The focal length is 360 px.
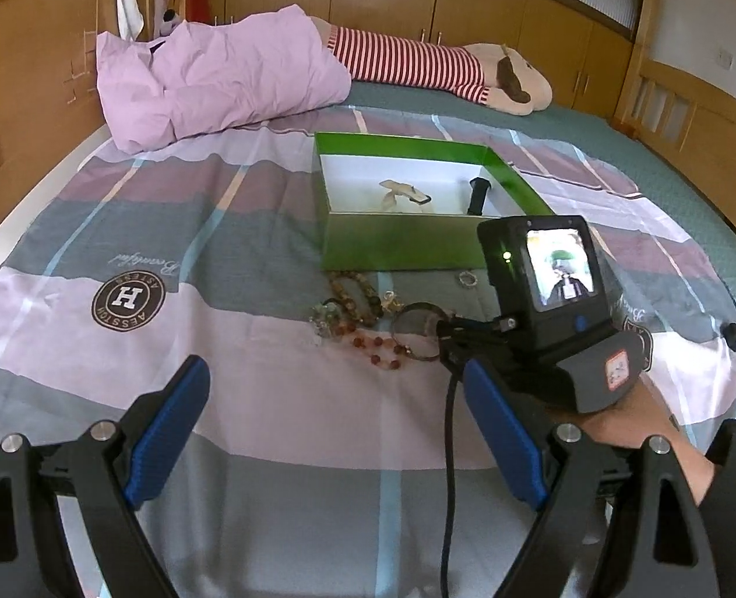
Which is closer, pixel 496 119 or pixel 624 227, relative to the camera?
pixel 624 227

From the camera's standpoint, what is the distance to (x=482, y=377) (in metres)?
0.108

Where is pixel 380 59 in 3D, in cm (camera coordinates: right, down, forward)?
(5.3, -71.8, 91.1)

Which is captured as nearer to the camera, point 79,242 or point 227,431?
point 227,431

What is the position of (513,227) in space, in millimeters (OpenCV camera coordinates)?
(82, -38, 187)

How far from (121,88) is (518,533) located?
2.601ft

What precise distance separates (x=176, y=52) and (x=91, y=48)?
0.180 metres

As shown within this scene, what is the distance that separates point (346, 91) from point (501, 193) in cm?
45.8

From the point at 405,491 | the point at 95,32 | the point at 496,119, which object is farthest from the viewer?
the point at 496,119

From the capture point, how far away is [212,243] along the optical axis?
0.365 m

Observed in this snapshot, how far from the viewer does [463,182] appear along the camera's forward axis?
53.2 centimetres

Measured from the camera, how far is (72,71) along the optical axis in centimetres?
35.9

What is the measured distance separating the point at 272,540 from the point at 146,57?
0.773 meters

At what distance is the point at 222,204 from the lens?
16.49 inches

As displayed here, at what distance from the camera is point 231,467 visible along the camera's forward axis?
0.218 m

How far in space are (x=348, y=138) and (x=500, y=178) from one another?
0.756 ft

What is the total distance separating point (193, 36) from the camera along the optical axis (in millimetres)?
494

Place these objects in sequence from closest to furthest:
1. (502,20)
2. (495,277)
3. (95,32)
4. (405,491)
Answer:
(495,277)
(405,491)
(95,32)
(502,20)

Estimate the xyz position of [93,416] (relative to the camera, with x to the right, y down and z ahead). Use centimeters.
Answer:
(-21.1, 10.1, 21.0)

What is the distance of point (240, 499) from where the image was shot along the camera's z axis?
0.204 meters

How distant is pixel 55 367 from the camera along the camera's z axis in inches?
8.82

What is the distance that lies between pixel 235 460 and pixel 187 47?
0.698 metres
